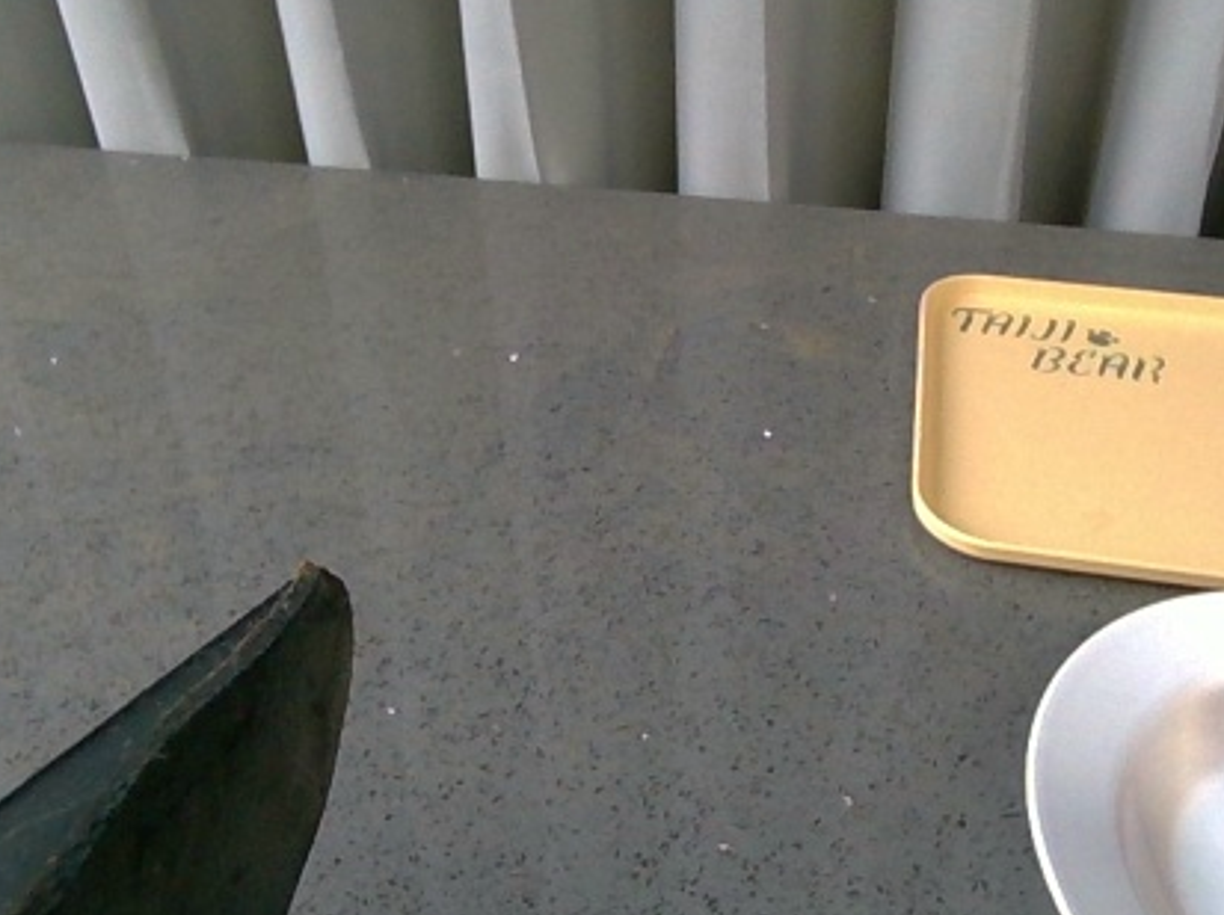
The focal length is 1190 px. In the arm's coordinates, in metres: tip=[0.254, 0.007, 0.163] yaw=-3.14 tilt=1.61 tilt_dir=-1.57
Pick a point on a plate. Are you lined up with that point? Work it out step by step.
Plate: pixel (1124, 795)
Where the gripper would land if lowered straight down: below the image
Offset right in the image ≈ 0.124 m
Offset up in the image ≈ 0.175 m
Image right, in the arm's axes = (cos(yaw), sin(yaw)) = (cos(-3.14), sin(-3.14)) = (-1.000, -0.002)
Image up, in the arm's axes = (-sin(yaw), cos(yaw)) = (0.002, -1.000)
Move = offset right · image right + offset up · image up = 0.124 · (-1.000, -0.002) + 0.175 · (0.002, -1.000) = (-0.124, -0.175) m
New position = tip + move = (0.254, 0.007) + (-0.124, -0.175) = (0.130, -0.168) m
Distance to move = √((-0.124)² + (-0.175)²) = 0.214 m
Lined up (within 0.02 m)? 0.214 ≥ 0.02, so no
